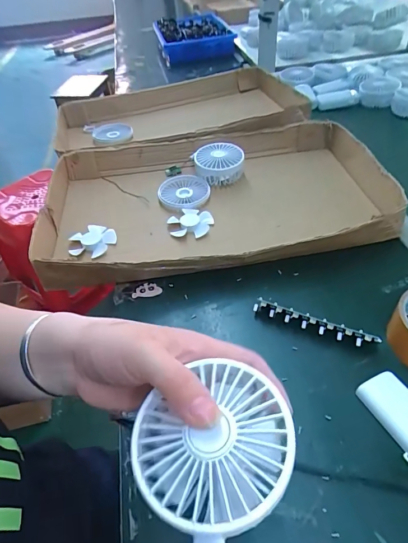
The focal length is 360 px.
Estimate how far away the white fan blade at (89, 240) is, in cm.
54.8
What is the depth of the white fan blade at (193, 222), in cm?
57.2
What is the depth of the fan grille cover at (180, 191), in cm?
61.9
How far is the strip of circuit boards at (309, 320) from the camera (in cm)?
41.1
